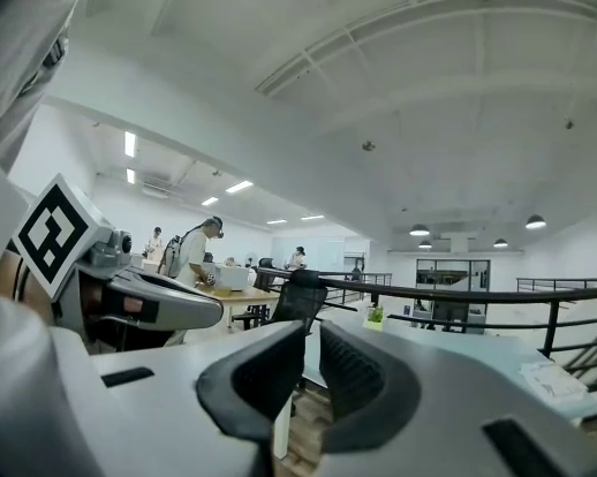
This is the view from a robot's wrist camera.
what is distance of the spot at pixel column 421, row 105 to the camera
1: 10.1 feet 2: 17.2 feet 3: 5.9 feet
3

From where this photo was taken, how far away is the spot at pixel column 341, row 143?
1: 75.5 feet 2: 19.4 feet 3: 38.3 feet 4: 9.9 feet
4

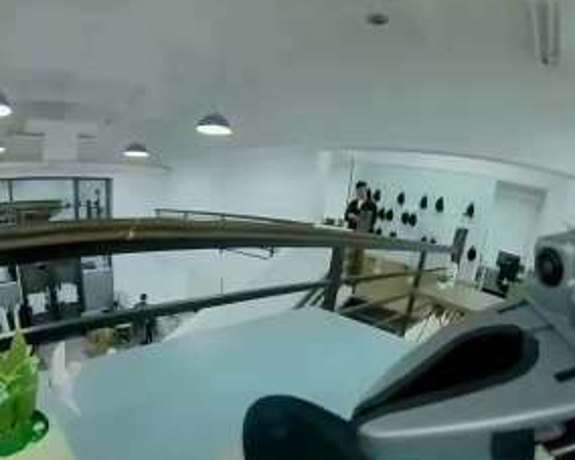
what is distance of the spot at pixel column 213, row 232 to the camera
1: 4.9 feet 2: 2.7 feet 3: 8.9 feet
2

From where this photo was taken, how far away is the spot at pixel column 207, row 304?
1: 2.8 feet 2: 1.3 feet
1

